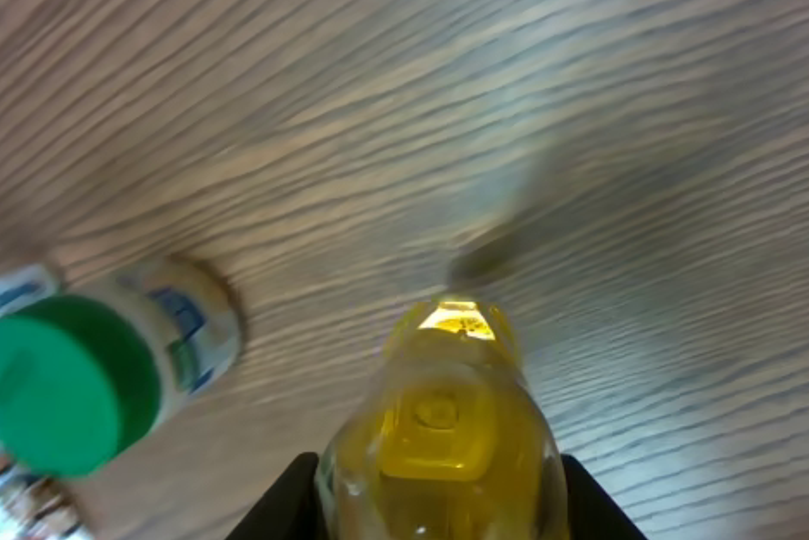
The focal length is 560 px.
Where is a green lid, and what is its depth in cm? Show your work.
Position in the image: (62, 364)
Edges: (21, 311), (113, 456)
Apparent span = √((113 − 21)² + (456 − 311)²) = 172 px
Physical span ≈ 6.1 cm
Depth = focal length × physical span ÷ apparent span = 560 × 6.1 ÷ 172 = 19.9 cm
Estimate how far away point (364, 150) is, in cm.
23.8
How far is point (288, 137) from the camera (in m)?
0.24
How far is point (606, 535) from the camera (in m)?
0.07
